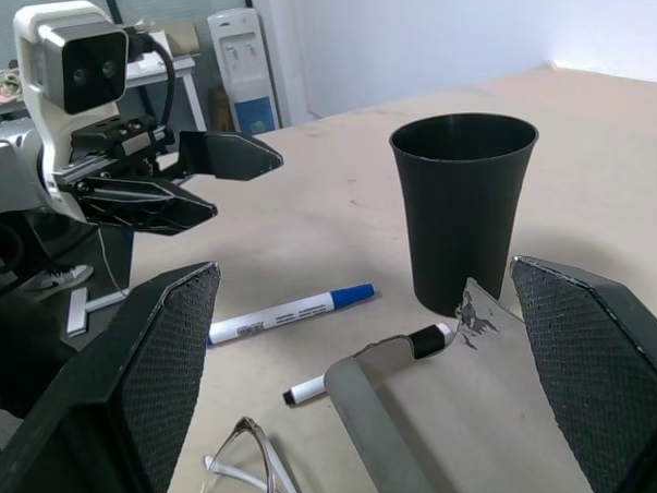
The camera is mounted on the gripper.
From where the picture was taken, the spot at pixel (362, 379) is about 203 millimetres away.
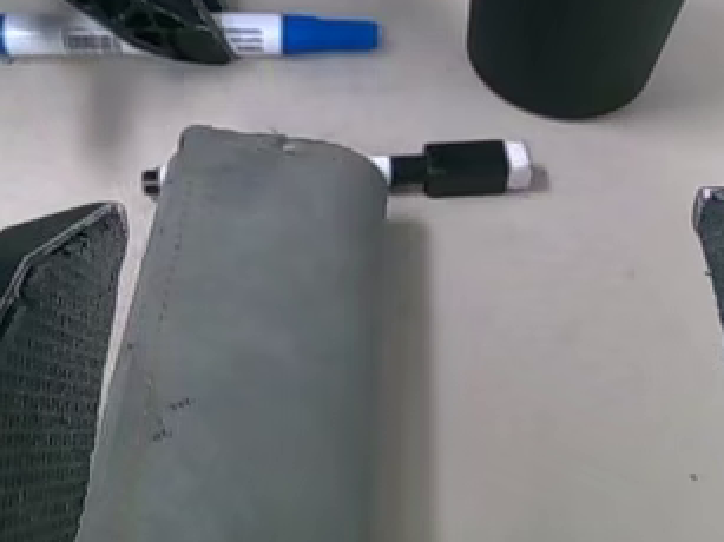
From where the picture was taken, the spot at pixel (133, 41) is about 260 millimetres away.
